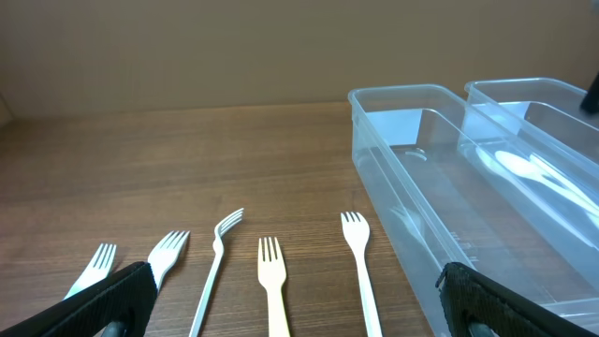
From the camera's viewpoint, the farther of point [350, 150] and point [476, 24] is point [476, 24].
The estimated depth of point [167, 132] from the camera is 21.0 inches.
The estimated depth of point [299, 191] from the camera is 15.3 inches.
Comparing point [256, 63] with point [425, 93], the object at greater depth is point [256, 63].
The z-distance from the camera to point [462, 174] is 16.0 inches.
